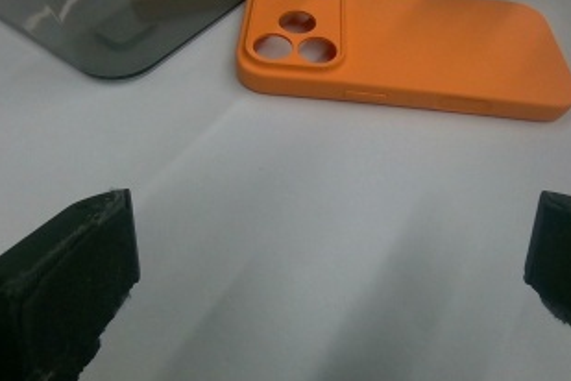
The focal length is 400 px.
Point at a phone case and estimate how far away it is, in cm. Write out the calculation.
Position in the image: (346, 41)
Endpoints: (242, 29), (564, 62)
Apparent span = √((564 − 242)² + (62 − 29)²) = 324 px
Real span ≈ 15.5 cm
Depth = focal length × real span ÷ apparent span = 400 × 15.5 ÷ 324 = 19.1 cm
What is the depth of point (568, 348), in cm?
13.1
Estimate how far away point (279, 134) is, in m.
0.169
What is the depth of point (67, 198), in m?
0.145
